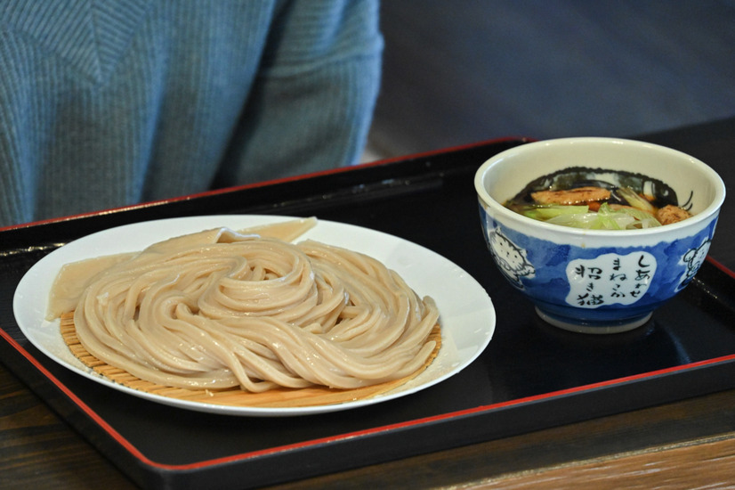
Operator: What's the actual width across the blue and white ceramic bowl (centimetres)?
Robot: 11.9
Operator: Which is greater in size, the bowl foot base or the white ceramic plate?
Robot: white ceramic plate
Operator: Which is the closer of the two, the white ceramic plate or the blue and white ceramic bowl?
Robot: blue and white ceramic bowl
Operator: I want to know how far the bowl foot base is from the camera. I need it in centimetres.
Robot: 69.4
